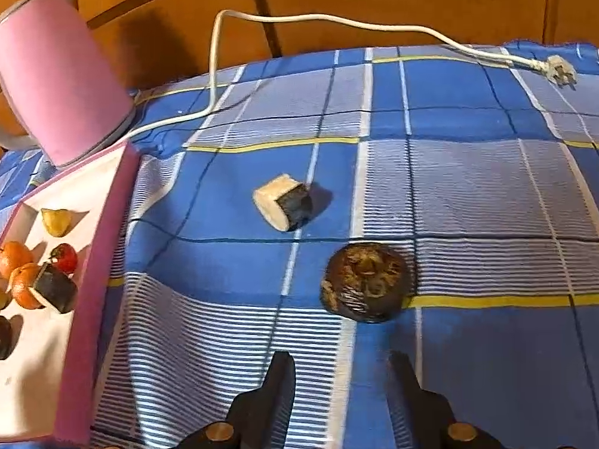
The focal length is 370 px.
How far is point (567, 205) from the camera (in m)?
0.224
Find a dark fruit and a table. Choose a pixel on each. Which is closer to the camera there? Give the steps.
Dark fruit: pixel (367, 282), depth: about 18.6 cm
Table: pixel (527, 206), depth: about 22.9 cm
Compare the depths: 18.6 < 22.9
Closer: dark fruit
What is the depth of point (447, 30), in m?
0.402
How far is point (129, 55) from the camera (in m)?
0.443
